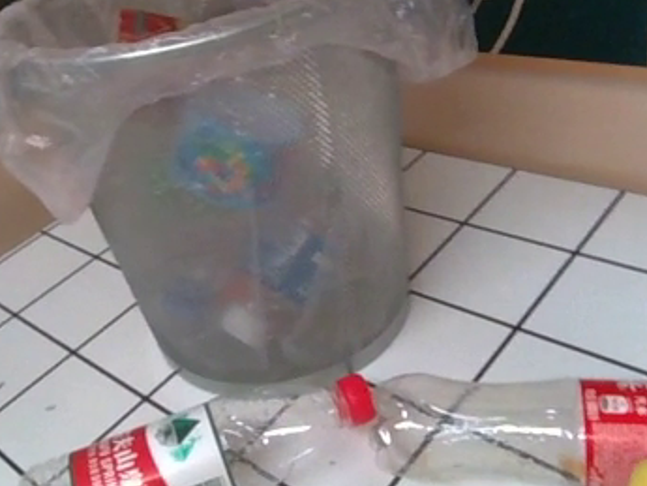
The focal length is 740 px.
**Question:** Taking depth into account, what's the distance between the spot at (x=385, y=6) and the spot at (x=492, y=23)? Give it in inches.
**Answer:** It comes to 11.9 in.

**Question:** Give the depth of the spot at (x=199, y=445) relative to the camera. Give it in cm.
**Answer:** Depth: 43.6 cm.

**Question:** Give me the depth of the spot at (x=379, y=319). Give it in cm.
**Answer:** I'd estimate 54.9 cm.

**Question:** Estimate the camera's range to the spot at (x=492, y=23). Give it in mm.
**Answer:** Roughly 671 mm from the viewpoint.

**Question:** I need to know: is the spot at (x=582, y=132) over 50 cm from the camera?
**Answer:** Yes.

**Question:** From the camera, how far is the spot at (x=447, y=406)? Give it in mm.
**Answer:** Estimated at 460 mm.

